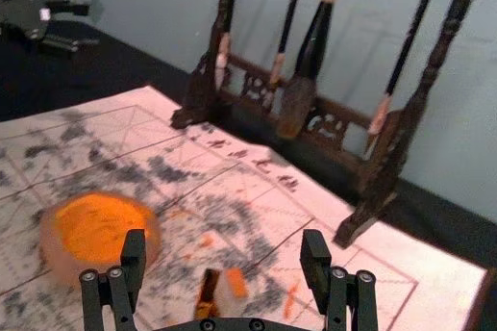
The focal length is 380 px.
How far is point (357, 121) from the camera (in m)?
0.358
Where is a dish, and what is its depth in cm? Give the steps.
Position in the image: (101, 228)
Edges: (41, 252), (156, 218)
Size in the image = √((156 - 41)² + (252 - 218)²) = 120 px
Actual size ≈ 9.3 cm
Distance from the camera = focal length · actual size / size in the image = 380 · 9.3 / 120 = 29.5 cm
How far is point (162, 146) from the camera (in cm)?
45.9
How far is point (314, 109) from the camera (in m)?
0.394
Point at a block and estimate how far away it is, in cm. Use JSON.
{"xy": [233, 292], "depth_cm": 19.8}
